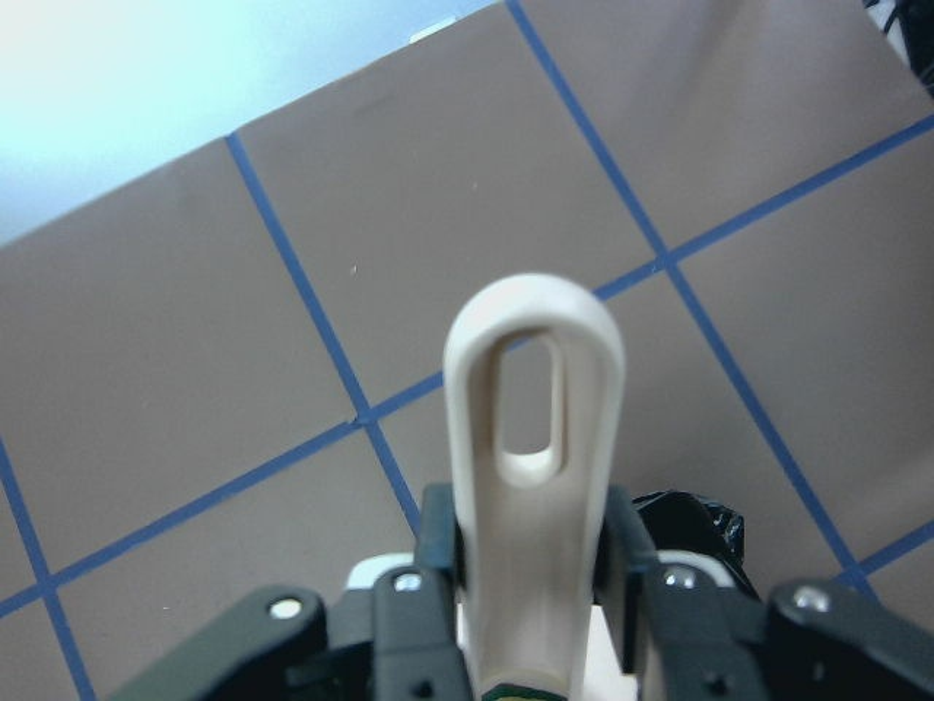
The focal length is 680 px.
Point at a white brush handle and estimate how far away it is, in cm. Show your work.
Position in the image: (530, 510)
Endpoints: (454, 486), (606, 486)
Apparent size = 606 - 454 = 152 px
Physical size: about 3.1 cm
Depth = focal length * physical size / apparent size = 680 * 3.1 / 152 = 13.9 cm
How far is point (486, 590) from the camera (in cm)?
16.1
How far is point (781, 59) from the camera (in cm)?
51.7
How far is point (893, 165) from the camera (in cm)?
49.7
